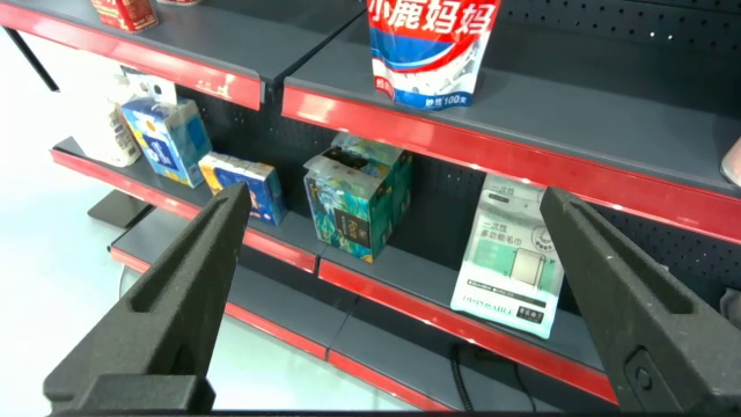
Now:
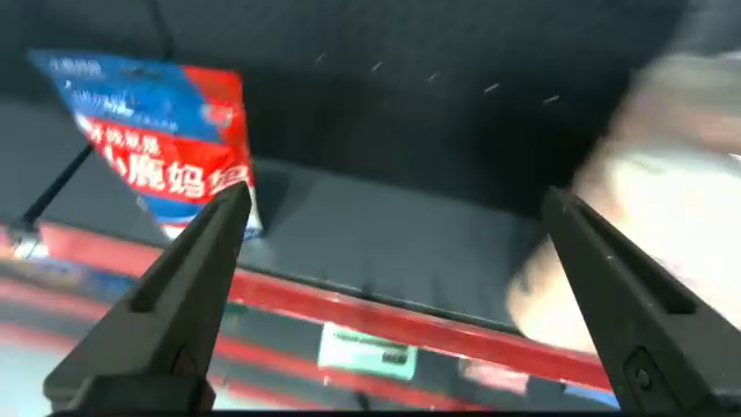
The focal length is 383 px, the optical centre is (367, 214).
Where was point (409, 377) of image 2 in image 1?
[546, 335]
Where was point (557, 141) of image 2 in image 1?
out of view
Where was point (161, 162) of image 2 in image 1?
[423, 2]
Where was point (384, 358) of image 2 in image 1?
[520, 315]
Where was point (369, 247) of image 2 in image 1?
[569, 120]
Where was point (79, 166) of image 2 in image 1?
[312, 54]
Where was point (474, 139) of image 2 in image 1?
[656, 64]
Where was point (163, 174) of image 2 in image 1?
[422, 12]
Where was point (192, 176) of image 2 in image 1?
[448, 11]
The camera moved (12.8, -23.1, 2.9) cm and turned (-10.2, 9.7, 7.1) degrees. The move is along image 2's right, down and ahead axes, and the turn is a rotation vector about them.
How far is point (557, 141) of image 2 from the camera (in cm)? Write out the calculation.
Match in image 1: out of view, so can't triangulate
Depth by eye ~ 47.4 cm
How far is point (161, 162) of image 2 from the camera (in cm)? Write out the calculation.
Match in image 1: (423, 2)
Lens distortion: small
With the camera's turn undone = (423, 2) rotated by (10.2, -9.7, -7.1) degrees = (326, -99)
Disparity in y = -99 - 162 = -261 px
Pixels from centre = -99 - 214 = -313 px
Depth = (focal length * move down - pixels from centre * move ahead) / disparity = (383 * (-23.1) - (-313) * 2.9) / (-261) = (-8847.3 - (-907.7)) / (-261) = -7939.6 / (-261) = 30.4 cm
